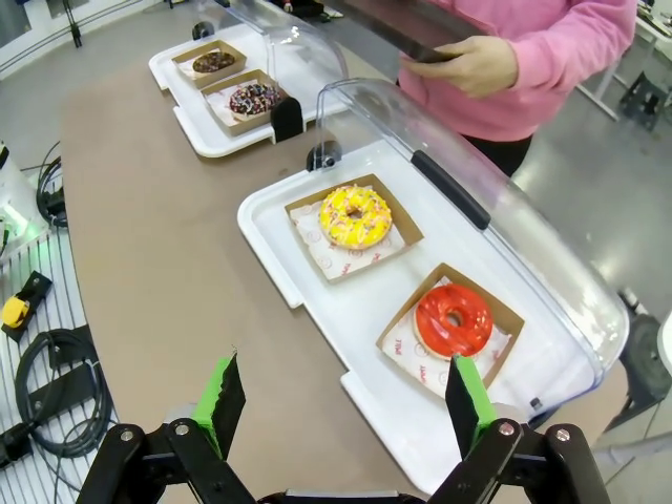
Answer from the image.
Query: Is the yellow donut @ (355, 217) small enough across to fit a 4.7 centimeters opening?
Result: nope
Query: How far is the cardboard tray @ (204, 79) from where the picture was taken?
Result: ~68.1 centimeters
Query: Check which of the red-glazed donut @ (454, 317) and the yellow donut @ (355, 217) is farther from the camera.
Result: the yellow donut
